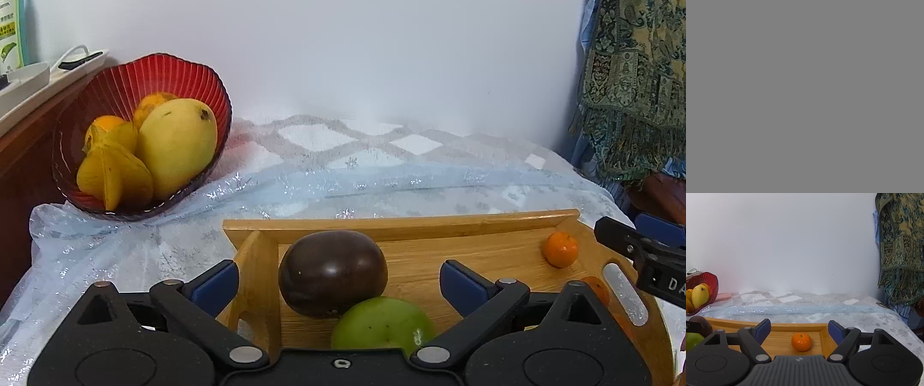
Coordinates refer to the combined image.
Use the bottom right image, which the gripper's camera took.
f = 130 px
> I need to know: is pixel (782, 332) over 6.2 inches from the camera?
yes
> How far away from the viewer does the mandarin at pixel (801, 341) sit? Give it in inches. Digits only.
8.3
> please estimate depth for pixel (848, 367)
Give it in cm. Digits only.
5.1
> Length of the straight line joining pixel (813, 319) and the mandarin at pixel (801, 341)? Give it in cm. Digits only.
12.9
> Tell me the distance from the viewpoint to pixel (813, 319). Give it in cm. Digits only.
33.5
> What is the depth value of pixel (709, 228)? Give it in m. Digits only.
0.469
